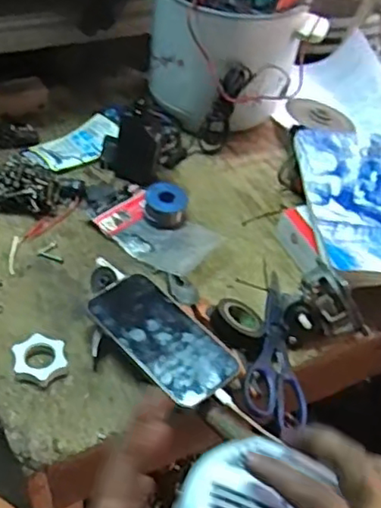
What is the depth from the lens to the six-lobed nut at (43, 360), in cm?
61.0
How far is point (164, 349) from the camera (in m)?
0.604
